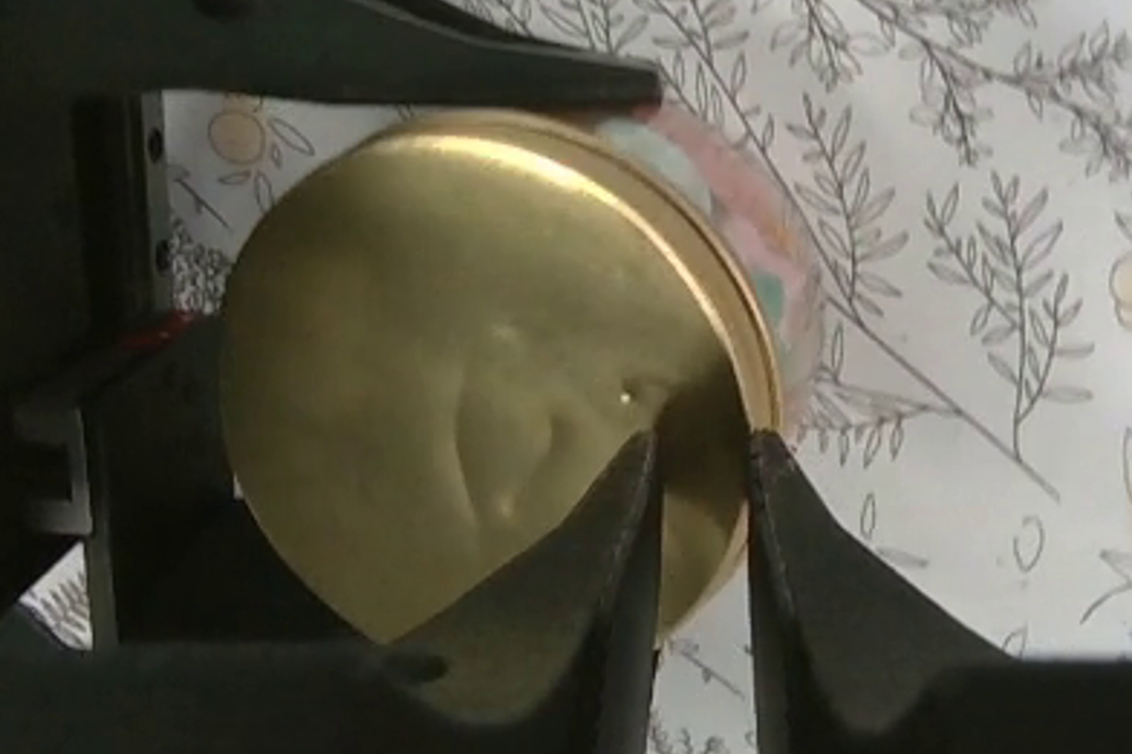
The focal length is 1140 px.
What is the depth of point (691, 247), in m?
0.15
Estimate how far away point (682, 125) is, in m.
0.20
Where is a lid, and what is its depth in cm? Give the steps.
Location: (483, 388)
Edge pixels: (220, 377), (778, 377)
Apparent size = 778 − 220 = 558 px
True size ≈ 8.0 cm
Depth = focal length × true size / apparent size = 1140 × 8.0 / 558 = 16.3 cm
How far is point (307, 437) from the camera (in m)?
0.16
